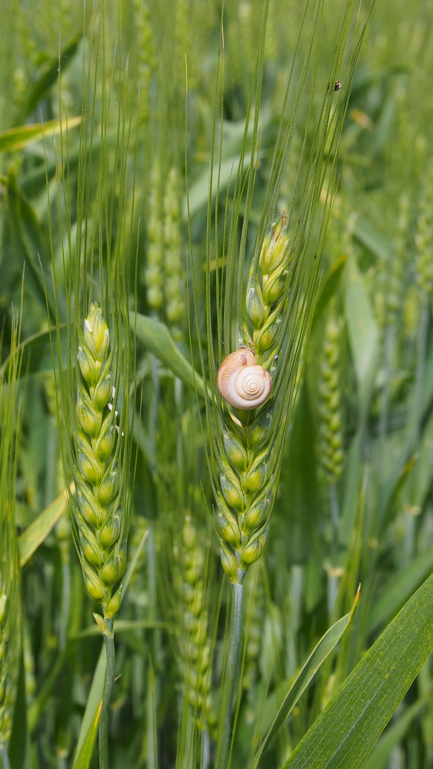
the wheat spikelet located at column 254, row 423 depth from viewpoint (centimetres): 26.6
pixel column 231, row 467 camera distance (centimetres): 26.9
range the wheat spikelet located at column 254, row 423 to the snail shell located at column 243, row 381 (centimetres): 1.7
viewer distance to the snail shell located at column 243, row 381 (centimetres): 25.2
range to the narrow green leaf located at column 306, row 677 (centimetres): 30.5
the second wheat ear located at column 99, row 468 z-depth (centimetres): 26.2
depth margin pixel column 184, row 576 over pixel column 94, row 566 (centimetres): 11.6
